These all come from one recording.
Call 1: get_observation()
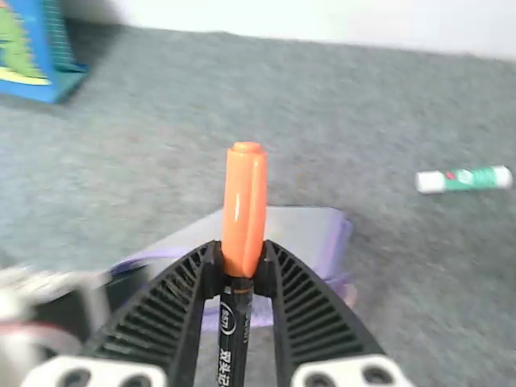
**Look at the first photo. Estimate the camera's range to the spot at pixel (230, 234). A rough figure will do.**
12 cm

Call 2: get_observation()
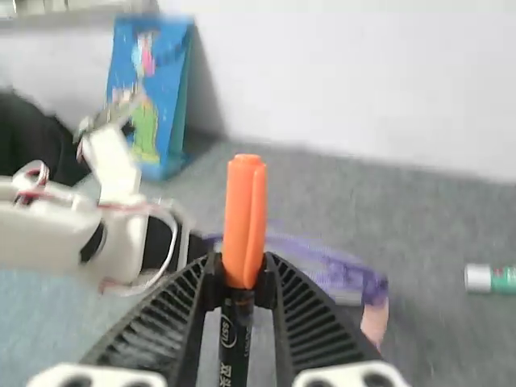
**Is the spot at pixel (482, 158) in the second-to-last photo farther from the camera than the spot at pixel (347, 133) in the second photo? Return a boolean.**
false

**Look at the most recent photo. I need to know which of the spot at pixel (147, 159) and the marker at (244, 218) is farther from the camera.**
the spot at pixel (147, 159)

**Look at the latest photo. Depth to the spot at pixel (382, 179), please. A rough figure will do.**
55 cm

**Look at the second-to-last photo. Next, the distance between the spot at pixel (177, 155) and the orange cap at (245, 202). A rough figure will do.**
36 cm

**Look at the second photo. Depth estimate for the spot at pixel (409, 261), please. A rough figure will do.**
43 cm

